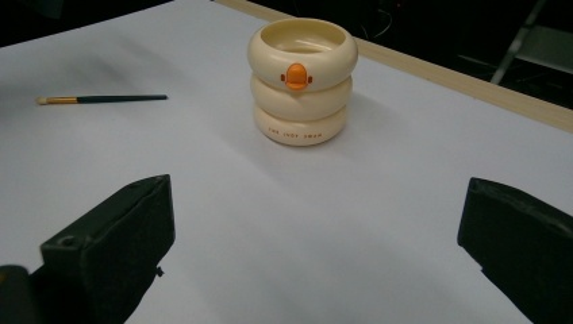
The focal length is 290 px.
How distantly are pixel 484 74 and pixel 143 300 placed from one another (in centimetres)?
193.4

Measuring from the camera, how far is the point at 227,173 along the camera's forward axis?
0.929ft

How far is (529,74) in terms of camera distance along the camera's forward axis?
1.69 meters

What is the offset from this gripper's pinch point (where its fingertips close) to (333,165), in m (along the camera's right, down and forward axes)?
(0.038, -0.003, 0.179)

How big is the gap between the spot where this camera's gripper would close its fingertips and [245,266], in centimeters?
13.4

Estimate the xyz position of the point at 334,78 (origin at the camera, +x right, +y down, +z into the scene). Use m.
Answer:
(0.042, -0.072, 0.254)

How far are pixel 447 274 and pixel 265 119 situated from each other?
20.4cm

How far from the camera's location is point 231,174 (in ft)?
0.93

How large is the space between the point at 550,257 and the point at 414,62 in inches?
18.96

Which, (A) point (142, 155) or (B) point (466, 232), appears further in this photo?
(A) point (142, 155)

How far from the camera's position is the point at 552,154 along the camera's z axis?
0.30 m

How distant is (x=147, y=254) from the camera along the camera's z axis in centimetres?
7.5

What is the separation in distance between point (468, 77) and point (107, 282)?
52.5 cm

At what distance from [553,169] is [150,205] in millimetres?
367

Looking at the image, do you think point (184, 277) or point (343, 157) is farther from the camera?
point (343, 157)

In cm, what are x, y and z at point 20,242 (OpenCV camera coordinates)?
(-21.0, 6.4, 23.1)

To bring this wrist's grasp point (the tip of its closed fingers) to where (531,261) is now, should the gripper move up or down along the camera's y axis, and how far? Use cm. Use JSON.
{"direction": "down", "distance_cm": 1.7}

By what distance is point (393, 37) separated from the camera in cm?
173.1

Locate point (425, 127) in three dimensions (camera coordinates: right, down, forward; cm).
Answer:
(15.8, -3.9, 33.3)

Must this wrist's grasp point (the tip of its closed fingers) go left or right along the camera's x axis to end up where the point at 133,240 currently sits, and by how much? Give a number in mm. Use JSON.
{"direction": "left", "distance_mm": 45}

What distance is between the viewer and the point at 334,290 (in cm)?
20.7

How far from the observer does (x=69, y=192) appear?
266 millimetres

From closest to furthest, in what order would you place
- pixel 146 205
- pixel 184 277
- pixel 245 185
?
pixel 146 205, pixel 184 277, pixel 245 185

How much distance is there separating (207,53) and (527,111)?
459mm

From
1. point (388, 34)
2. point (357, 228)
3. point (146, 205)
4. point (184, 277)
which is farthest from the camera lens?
point (388, 34)

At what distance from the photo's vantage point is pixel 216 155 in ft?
0.98

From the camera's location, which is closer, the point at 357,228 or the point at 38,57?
the point at 357,228
